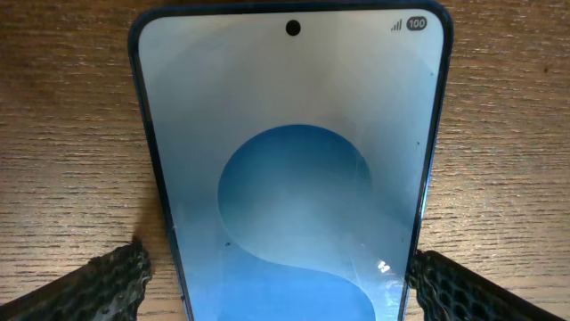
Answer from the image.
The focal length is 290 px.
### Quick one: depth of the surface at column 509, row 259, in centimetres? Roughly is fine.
about 11 cm

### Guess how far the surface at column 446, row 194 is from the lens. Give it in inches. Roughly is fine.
about 4 in

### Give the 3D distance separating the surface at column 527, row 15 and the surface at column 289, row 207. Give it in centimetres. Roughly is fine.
about 8 cm

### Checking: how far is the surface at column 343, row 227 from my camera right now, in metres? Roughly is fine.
about 0.09 m

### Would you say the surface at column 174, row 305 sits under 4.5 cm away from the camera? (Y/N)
N

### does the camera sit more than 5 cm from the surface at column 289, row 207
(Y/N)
Y

